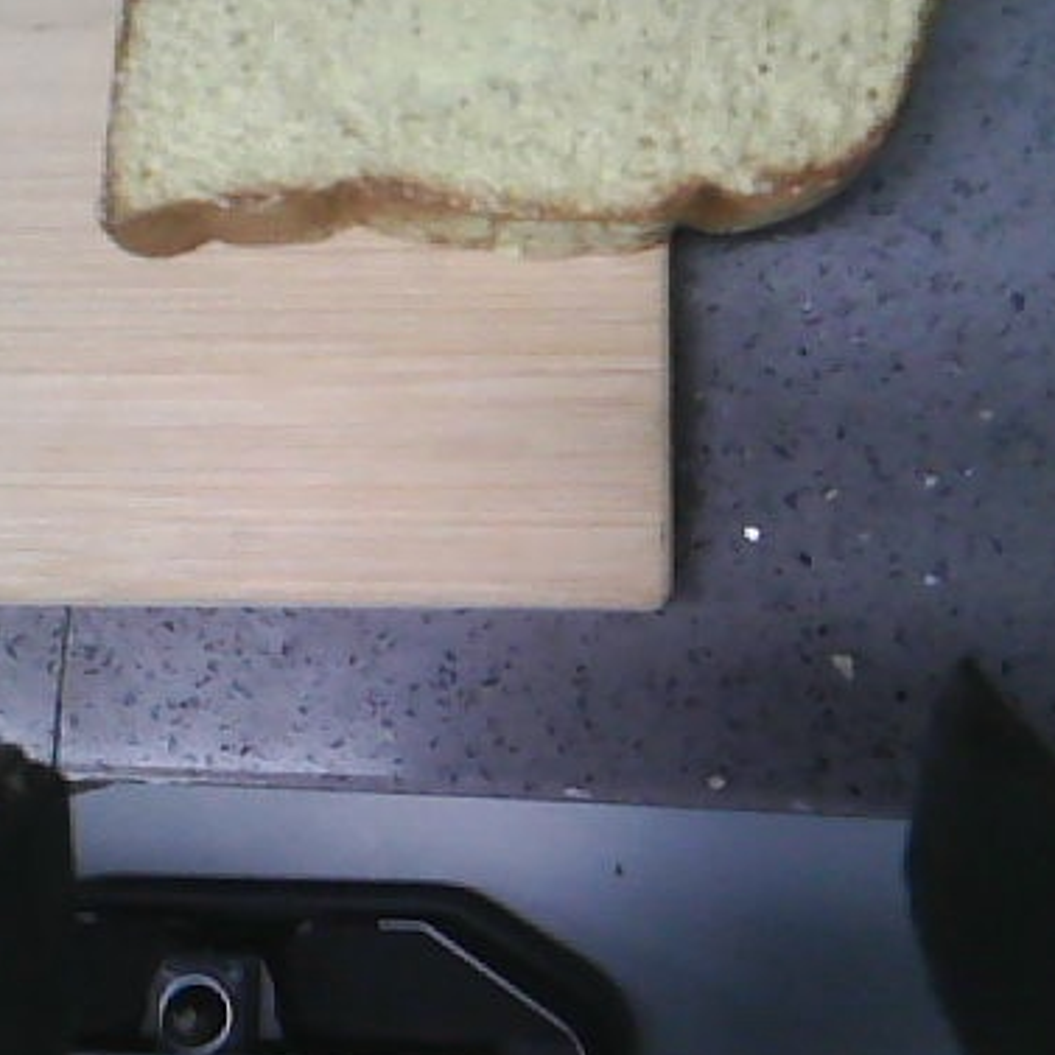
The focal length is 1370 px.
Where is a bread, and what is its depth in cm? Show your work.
Pixel: (535, 34)
Edges: (121, 36), (919, 36)
Apparent span = 919 - 121 = 798 px
Real span ≈ 13.7 cm
Depth = focal length × real span / apparent span = 1370 × 13.7 / 798 = 23.5 cm
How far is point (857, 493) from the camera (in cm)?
25.0
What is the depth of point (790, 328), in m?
0.257
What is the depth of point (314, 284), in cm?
25.3
